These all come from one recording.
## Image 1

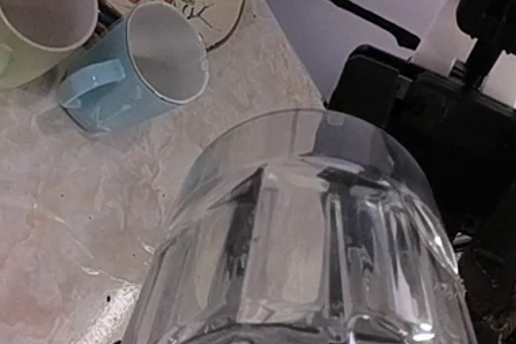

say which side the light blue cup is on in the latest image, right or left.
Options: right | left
left
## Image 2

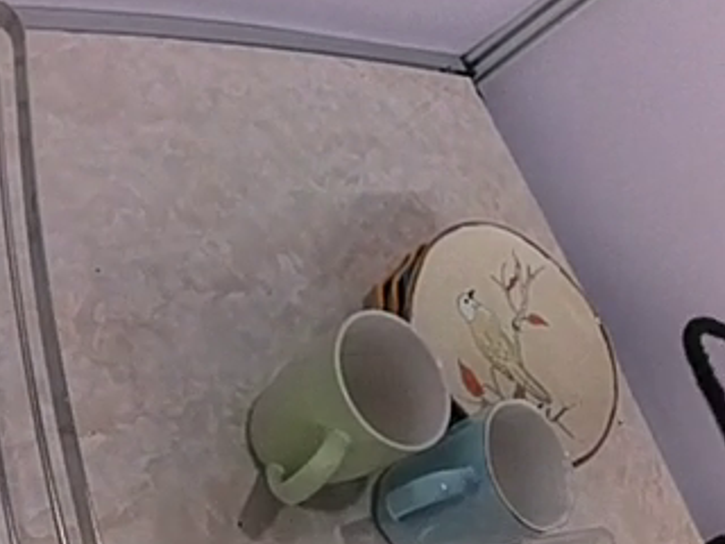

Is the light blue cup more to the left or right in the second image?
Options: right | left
right
